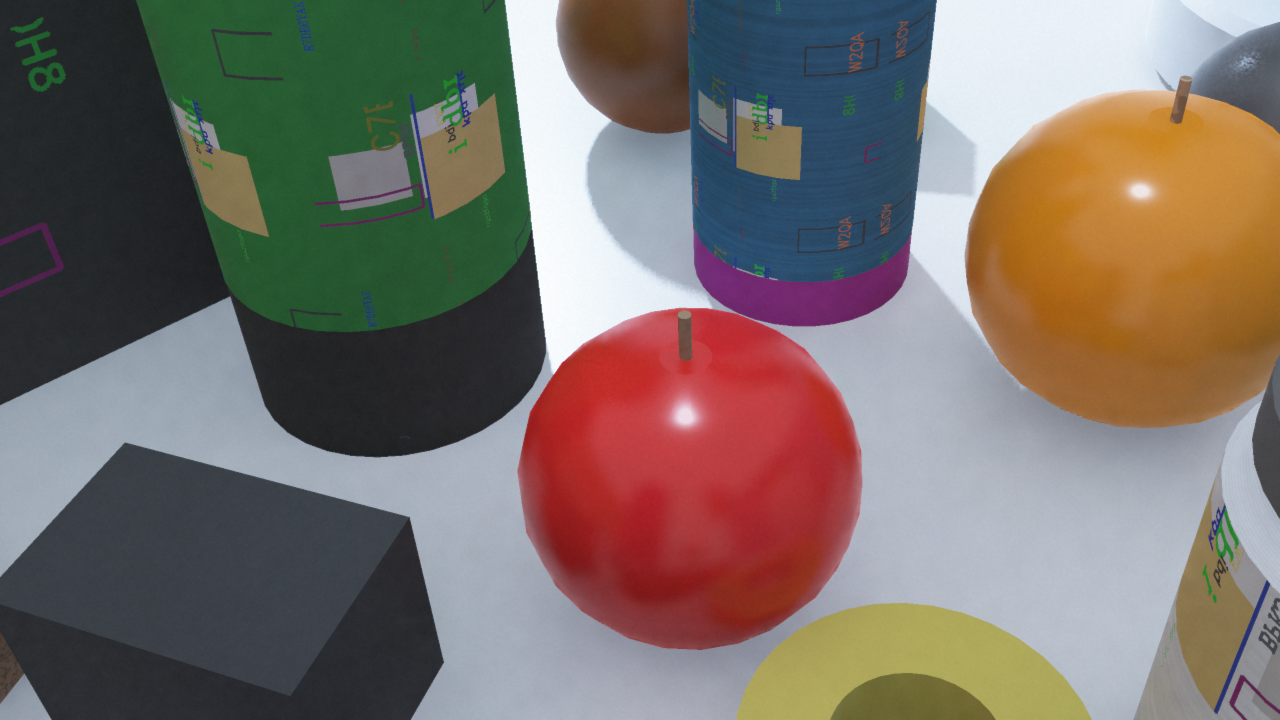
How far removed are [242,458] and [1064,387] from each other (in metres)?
0.20

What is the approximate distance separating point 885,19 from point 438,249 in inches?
4.46

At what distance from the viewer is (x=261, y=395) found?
34.6cm

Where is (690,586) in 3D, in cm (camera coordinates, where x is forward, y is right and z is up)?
(24.2, 0.9, -4.1)

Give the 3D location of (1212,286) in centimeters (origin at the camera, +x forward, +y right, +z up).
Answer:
(27.3, 11.7, 1.5)

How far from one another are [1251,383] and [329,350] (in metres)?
0.20

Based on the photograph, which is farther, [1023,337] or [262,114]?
[1023,337]

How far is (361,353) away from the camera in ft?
1.00

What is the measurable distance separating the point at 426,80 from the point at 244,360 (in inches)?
4.81

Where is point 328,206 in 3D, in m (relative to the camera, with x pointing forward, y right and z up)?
(0.278, -0.065, 0.032)

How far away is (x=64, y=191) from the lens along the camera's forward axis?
330 millimetres

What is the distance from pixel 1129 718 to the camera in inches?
10.29

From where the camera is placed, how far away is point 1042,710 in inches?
9.51

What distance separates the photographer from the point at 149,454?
10.46 inches

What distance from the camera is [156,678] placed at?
0.770 ft

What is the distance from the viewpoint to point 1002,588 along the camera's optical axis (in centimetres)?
28.7

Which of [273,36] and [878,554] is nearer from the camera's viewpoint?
[273,36]

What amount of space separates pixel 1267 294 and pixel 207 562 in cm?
21.7

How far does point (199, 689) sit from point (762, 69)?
18.1 centimetres

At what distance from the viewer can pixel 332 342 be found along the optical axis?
0.30 metres

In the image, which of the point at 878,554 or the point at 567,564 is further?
the point at 878,554
